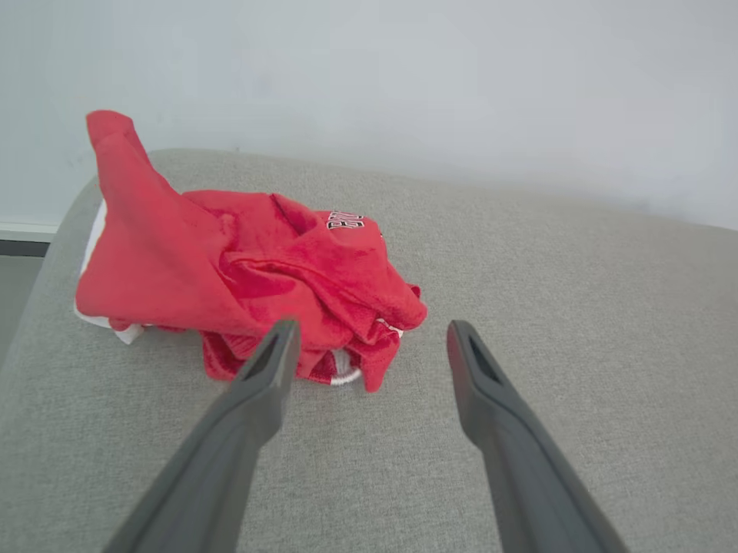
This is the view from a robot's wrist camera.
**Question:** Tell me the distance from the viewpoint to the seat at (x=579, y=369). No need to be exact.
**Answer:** Somewhere near 10 inches.

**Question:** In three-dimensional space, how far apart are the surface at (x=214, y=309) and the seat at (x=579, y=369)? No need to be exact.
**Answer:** I'd say 10 inches.

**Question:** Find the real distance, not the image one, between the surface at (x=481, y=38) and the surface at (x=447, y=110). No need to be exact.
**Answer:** Straight line: 3 inches.

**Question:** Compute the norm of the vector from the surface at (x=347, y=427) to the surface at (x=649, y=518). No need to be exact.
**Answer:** I'd say 7 inches.

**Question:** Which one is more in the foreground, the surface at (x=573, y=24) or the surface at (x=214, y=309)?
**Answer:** Looks like the surface at (x=214, y=309).

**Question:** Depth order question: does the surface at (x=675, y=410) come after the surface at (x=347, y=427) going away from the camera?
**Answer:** yes

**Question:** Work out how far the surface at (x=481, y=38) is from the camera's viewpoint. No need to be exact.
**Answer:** 17 inches, roughly.

